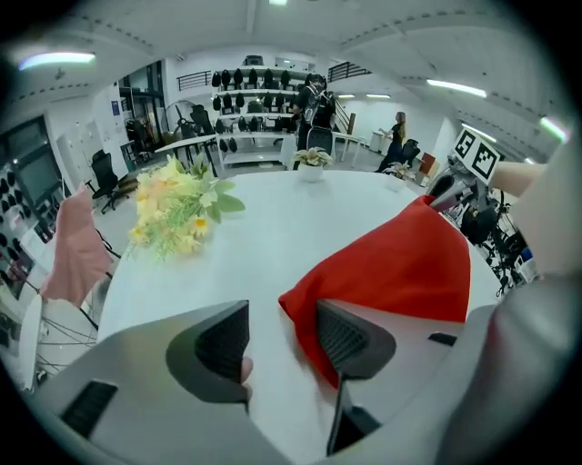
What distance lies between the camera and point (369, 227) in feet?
0.763

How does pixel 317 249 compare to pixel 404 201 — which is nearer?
pixel 317 249

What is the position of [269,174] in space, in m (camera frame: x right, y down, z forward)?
(-0.050, -0.158, 0.352)

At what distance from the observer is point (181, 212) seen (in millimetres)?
149

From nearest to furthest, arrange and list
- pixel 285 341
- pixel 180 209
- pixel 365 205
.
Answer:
pixel 285 341
pixel 180 209
pixel 365 205

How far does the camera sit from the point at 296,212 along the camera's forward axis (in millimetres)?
244

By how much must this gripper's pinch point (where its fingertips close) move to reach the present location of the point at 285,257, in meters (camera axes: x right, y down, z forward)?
(-0.012, -0.022, 0.065)

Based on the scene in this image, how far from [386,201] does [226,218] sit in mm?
382

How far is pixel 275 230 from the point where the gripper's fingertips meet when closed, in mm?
116

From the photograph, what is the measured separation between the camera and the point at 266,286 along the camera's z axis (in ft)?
0.477

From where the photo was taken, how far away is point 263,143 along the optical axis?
3369mm

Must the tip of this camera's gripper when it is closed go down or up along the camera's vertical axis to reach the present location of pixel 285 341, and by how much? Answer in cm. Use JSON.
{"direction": "down", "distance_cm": 4.8}

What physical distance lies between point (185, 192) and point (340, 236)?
0.241 metres

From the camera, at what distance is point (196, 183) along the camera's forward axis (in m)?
0.181

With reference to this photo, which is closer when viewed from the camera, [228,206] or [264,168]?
[228,206]

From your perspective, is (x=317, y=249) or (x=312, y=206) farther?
(x=312, y=206)

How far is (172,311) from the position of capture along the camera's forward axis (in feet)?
0.357

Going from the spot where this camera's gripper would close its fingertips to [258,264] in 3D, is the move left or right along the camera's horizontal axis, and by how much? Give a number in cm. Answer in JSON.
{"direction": "left", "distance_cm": 4.4}

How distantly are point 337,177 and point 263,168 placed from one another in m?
2.598

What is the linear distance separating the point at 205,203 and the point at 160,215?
2.59 inches

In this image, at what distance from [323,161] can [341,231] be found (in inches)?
7.05

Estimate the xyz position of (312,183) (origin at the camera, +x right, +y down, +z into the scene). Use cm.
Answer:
(6.1, -12.8, 33.4)

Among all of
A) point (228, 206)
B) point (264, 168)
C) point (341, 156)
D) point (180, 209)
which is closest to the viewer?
point (180, 209)

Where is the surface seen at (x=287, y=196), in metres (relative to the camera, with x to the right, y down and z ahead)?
(-0.001, -0.075, 0.278)

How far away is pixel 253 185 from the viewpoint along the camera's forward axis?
0.302 metres

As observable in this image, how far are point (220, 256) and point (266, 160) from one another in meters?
3.013

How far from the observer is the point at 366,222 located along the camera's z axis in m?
0.241
